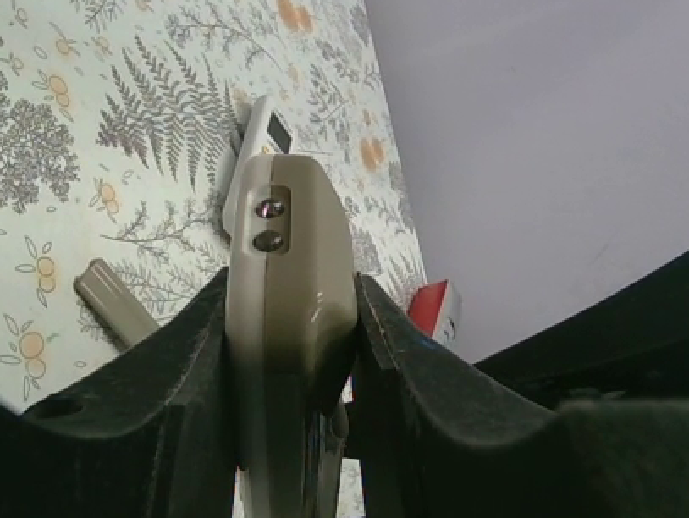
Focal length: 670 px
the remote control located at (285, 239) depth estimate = 4.3 inches
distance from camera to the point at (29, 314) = 11.1 inches
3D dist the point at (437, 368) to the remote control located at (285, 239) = 1.3 inches
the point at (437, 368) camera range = 3.6 inches
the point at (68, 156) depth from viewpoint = 12.6 inches
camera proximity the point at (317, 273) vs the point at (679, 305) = the point at (317, 273)
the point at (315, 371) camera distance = 4.2 inches
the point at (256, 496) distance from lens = 4.9 inches
